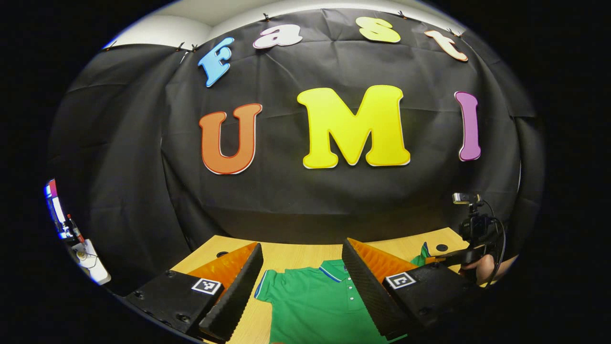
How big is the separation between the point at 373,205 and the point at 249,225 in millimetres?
460

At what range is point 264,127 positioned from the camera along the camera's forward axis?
0.477m

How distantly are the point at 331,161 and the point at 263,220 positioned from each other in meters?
0.337

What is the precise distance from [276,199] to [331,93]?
1.423 ft

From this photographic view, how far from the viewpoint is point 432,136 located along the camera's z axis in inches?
15.84

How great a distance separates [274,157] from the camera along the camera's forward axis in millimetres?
481

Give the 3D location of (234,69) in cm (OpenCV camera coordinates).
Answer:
(-28.8, -49.0, 44.8)

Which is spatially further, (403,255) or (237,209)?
(237,209)

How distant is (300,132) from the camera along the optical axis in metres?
0.465

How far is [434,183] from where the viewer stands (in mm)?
420

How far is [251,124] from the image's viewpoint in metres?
0.481

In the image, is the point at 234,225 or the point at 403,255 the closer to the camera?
the point at 403,255

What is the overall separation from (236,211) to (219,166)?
0.208 m

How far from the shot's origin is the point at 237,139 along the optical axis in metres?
0.501

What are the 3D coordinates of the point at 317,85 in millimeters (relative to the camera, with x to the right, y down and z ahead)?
(46, -337, 438)

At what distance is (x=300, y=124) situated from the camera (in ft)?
1.516

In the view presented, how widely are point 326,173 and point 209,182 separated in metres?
0.452

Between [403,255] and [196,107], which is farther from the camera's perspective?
[196,107]

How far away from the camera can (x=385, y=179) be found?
438 mm

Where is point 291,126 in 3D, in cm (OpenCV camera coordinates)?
(-3.7, -17.1, 46.7)

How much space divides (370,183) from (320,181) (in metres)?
0.160
